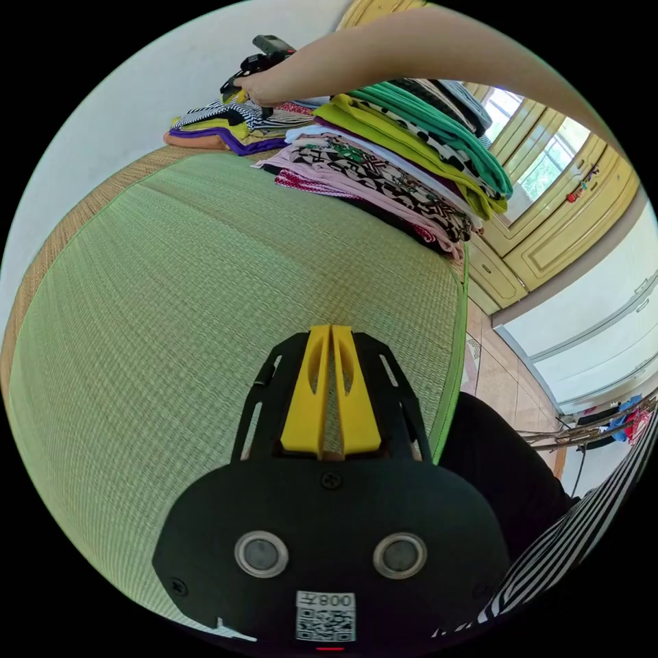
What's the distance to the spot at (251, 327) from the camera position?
7.6 in

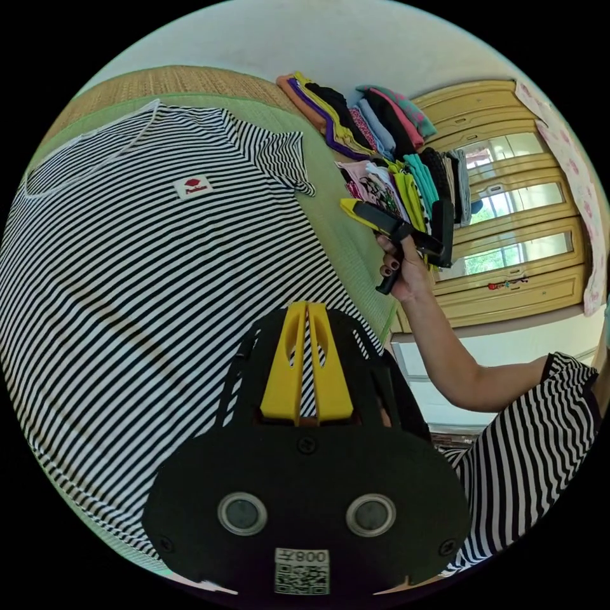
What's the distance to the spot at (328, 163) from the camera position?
17.1 in

